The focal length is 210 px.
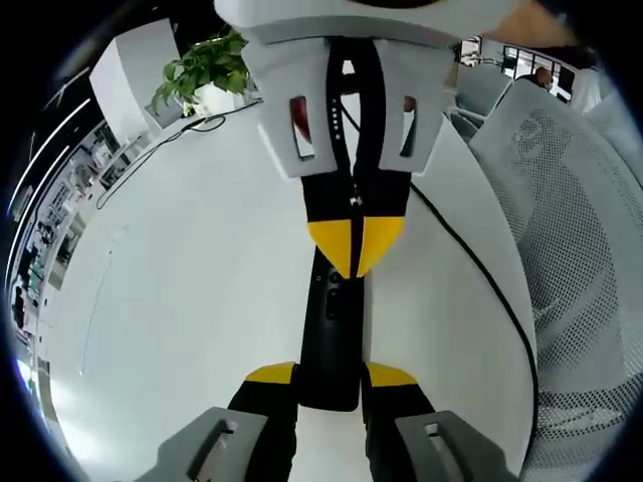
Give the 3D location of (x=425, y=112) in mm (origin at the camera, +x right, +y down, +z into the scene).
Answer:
(40, -61, 70)

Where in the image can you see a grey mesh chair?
(572, 221)

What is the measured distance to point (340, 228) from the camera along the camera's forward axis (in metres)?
0.110

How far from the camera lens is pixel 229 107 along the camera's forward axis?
0.487m

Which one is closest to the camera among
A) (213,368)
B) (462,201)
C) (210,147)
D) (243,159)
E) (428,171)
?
(213,368)

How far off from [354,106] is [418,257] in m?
0.381

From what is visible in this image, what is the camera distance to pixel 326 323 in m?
0.141

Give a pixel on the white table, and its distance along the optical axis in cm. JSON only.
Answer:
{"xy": [182, 301], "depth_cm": 16.9}

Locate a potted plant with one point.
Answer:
(206,70)

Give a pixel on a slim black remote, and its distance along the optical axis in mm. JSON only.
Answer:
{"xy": [331, 321], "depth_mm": 141}

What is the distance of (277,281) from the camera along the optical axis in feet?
0.557

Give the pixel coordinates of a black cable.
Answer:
(483, 270)

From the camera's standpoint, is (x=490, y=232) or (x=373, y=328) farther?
(x=490, y=232)

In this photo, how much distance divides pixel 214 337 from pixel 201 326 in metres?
0.019

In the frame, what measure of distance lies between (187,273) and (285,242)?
0.373 ft

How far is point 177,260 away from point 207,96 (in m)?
0.595

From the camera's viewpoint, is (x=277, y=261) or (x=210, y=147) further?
(x=210, y=147)

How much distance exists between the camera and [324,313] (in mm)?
144

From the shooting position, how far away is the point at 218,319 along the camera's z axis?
6.18 inches

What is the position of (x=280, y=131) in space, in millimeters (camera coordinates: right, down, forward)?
(-20, -49, 72)

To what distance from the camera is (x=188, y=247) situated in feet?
0.666

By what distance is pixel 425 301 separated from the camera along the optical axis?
0.478 ft
